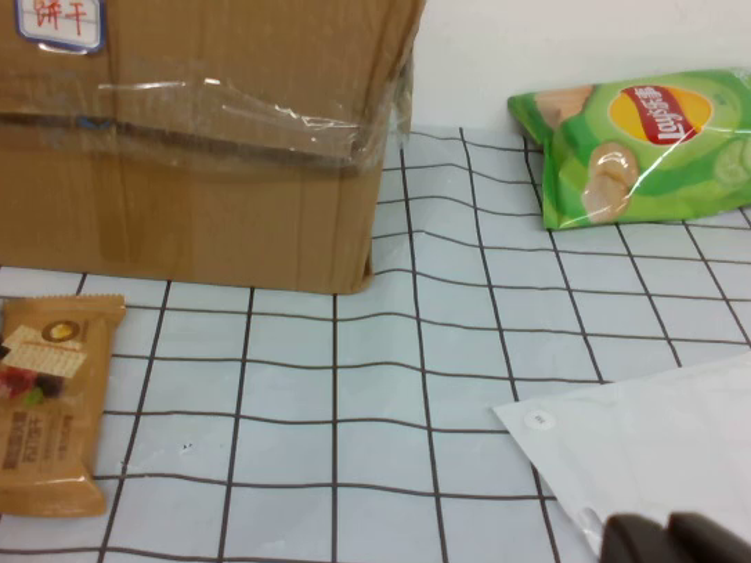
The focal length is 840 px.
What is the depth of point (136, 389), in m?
0.434
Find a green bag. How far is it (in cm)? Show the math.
Location: (672, 145)
Endpoints: (639, 79), (654, 220)
Span in the image = √((654 - 639)² + (220 - 79)²) = 142 px
True span ≈ 9.9 cm
Depth = focal length × true span / span in the image = 840 × 9.9 / 142 = 58.6 cm
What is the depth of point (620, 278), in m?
0.545
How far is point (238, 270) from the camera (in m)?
0.492
